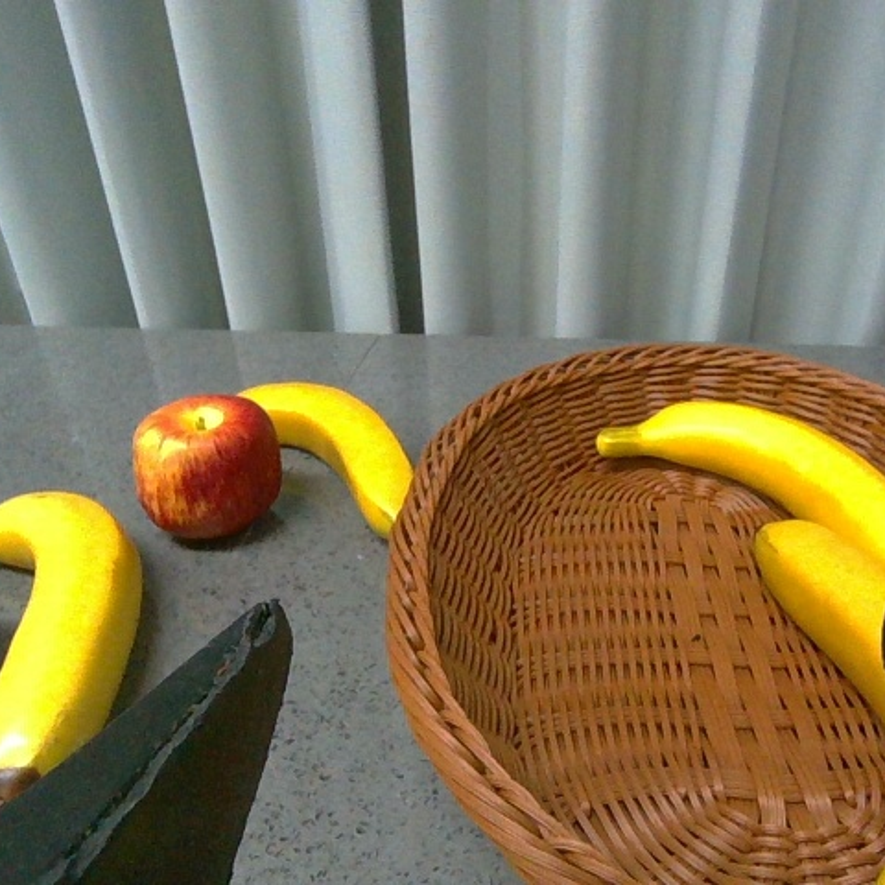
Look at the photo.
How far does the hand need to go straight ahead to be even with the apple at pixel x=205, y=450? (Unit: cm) 22.8 cm
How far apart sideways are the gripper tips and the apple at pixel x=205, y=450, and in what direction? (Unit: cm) left 15.2 cm
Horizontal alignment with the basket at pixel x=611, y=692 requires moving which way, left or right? right
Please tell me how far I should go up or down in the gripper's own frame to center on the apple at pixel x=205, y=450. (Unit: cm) down 10.6 cm
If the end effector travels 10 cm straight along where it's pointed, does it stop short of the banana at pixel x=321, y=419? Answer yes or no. yes
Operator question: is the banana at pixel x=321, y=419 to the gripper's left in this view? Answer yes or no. yes
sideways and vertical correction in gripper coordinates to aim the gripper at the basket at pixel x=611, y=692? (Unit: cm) right 3.2 cm; down 14.9 cm
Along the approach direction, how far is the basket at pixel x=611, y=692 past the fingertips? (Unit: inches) 4.7 in
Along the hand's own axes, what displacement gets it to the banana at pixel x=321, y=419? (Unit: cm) left 11.4 cm; down 12.6 cm; forward 29.9 cm
